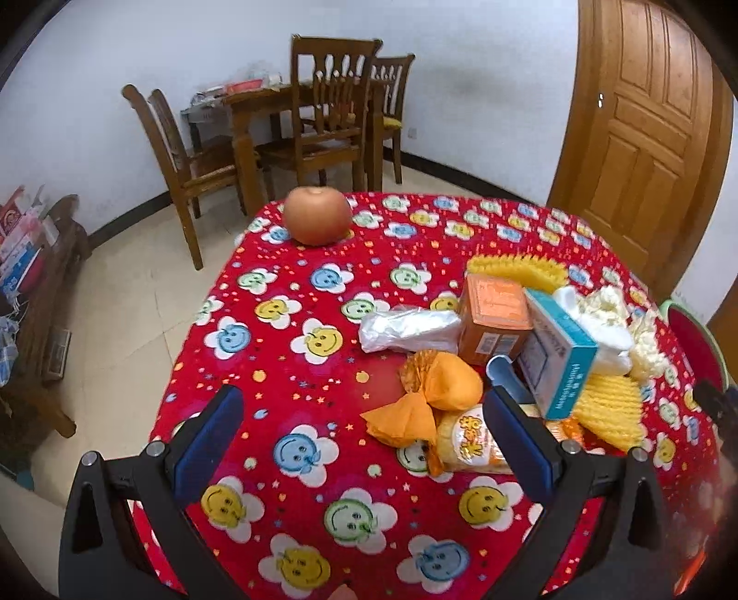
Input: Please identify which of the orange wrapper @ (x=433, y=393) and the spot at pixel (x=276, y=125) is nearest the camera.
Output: the orange wrapper @ (x=433, y=393)
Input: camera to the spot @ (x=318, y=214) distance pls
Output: 27.6 centimeters
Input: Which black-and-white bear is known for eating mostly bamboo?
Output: The giant panda
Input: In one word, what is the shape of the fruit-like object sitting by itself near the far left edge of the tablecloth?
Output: Round
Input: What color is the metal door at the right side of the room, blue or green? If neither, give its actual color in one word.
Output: Brown
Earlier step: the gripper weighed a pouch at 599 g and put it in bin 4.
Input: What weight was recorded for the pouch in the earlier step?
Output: 599 g
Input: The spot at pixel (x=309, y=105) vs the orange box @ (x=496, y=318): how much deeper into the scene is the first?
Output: 72.2 centimeters
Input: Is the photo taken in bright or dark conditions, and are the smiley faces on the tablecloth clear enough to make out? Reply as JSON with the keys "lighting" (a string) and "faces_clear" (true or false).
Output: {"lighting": "bright", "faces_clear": true}
